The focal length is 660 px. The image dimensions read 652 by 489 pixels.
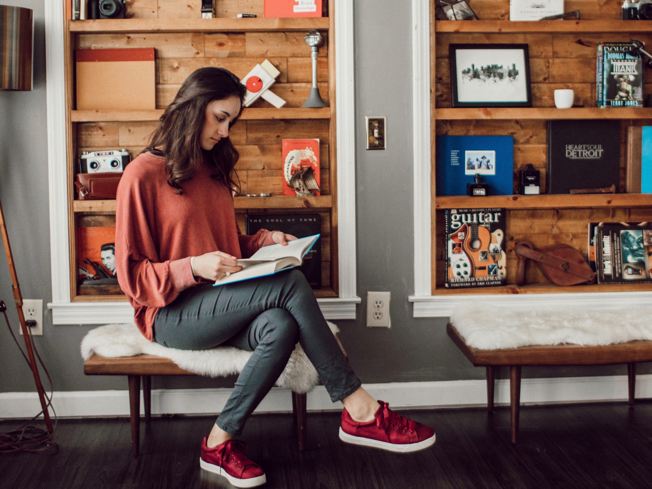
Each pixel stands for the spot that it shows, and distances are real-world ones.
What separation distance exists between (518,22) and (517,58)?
6.8 inches

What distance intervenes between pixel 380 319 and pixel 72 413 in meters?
1.27

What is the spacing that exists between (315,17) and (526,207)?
1.13 m

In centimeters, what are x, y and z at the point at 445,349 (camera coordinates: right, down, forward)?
(48, 43, 269)

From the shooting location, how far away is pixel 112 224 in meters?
2.67

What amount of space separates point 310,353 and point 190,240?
51 cm

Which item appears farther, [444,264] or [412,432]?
[444,264]

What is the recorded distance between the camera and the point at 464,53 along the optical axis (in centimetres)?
269

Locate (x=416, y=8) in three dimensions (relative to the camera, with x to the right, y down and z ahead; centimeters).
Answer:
(34, -90, 254)

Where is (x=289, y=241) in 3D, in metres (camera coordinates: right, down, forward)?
(-0.13, -0.01, 2.31)

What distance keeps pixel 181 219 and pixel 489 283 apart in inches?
52.9

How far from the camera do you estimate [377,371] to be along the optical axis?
2670mm

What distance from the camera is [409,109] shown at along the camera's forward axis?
2.59m

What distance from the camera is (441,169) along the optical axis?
107 inches

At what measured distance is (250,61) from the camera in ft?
8.64

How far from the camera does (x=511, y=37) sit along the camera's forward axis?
2727mm

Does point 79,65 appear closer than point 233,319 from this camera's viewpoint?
No

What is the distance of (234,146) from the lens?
2654 millimetres

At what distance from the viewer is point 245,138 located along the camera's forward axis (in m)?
2.66

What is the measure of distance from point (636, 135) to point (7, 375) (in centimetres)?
272

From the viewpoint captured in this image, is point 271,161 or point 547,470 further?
point 271,161
